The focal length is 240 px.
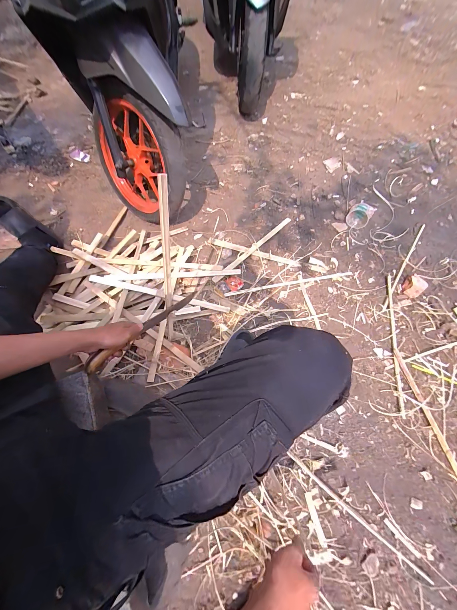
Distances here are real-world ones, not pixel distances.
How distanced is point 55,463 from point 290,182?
142.9 cm

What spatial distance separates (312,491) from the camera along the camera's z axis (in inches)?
25.74

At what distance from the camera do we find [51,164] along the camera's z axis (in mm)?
1322

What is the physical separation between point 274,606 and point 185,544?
0.767 feet

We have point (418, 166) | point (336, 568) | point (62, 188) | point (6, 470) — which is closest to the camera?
point (6, 470)

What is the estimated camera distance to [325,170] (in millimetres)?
1379

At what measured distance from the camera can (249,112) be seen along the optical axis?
5.613ft

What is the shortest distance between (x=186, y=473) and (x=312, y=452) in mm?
584

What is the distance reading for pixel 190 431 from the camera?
26.4 cm

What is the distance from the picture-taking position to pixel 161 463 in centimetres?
26.2

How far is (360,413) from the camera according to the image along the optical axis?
2.452ft

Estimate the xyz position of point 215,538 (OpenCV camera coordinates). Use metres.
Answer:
(-0.033, 0.605, 0.616)

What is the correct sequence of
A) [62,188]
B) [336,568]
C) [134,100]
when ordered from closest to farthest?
[336,568], [134,100], [62,188]

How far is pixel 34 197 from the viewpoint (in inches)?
47.99

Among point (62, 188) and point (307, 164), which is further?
point (307, 164)

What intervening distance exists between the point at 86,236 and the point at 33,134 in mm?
1074

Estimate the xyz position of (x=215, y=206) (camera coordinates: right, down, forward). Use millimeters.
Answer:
(-65, -497, 1195)

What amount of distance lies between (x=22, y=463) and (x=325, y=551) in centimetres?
72.4

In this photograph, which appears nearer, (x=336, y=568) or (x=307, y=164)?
(x=336, y=568)

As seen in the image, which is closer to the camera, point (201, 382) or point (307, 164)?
point (201, 382)

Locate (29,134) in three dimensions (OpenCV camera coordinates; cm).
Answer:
(-124.9, -107.1, 149.1)

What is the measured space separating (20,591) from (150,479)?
0.511ft

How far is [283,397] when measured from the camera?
0.257 metres
